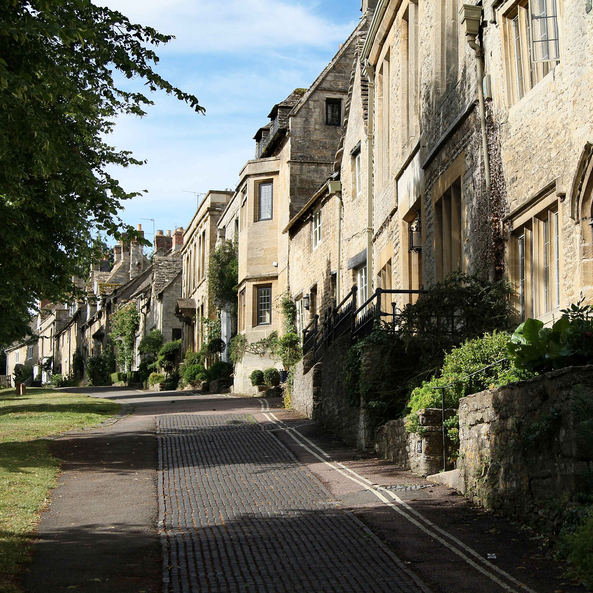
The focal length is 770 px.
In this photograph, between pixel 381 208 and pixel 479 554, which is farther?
pixel 381 208

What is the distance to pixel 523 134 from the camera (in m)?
10.6

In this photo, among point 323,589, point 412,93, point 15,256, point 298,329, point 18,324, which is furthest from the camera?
point 298,329

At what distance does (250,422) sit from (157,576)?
437 inches

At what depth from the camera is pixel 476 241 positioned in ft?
40.3

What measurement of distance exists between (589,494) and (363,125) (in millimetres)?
15851

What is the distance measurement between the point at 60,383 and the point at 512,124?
58.4 m

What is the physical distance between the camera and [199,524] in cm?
816

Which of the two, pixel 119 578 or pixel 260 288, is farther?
pixel 260 288

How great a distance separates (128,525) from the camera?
8.09m

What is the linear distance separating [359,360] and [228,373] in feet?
67.7

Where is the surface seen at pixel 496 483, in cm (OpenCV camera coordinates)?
(206, 194, 799)

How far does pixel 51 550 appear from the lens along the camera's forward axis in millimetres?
7078

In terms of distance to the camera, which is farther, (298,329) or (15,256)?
(298,329)

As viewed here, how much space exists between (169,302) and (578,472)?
44.4 metres

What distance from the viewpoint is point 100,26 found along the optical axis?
11.2 meters

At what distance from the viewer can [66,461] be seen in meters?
12.5

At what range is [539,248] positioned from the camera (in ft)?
34.3

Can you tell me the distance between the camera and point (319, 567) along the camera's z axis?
21.6 ft

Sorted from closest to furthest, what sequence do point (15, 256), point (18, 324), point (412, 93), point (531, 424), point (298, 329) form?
1. point (531, 424)
2. point (15, 256)
3. point (412, 93)
4. point (18, 324)
5. point (298, 329)

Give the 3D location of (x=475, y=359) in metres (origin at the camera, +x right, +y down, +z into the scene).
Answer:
(2.36, 0.83, 10.23)

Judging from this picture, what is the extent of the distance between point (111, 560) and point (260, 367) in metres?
22.8

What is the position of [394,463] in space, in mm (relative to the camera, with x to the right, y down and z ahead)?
(1446, 2459, 11414)
